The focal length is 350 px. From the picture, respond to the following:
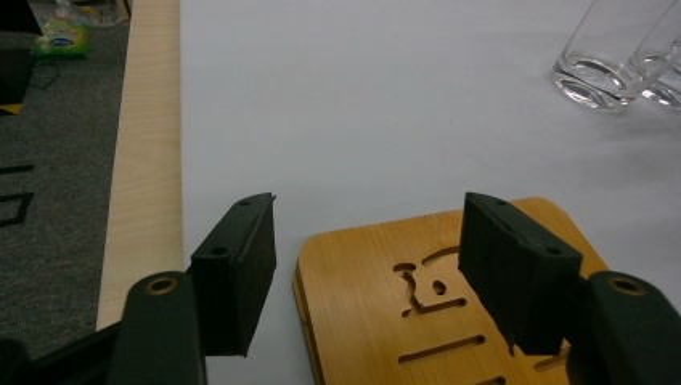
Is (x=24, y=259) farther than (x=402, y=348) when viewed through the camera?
Yes

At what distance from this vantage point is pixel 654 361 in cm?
4.7

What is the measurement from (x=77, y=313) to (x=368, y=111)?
81.8 centimetres

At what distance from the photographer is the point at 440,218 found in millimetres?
171

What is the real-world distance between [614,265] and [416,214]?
0.11m

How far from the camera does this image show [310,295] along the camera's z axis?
14.1 cm

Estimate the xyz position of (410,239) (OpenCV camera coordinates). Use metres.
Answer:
(0.033, 0.022, 0.162)

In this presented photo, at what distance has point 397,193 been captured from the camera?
0.626ft

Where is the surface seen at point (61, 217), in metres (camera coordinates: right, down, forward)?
(-0.691, 0.060, 0.859)

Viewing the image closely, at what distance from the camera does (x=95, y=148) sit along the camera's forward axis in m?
1.01

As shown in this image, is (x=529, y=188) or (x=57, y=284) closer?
(x=529, y=188)

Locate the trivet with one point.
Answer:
(386, 297)

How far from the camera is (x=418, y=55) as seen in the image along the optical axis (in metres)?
0.28

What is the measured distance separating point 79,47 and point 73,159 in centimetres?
55.1

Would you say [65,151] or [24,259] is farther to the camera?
[65,151]

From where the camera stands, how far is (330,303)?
14.0 centimetres

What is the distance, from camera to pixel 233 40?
26.4 centimetres

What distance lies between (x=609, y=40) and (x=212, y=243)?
0.29 meters
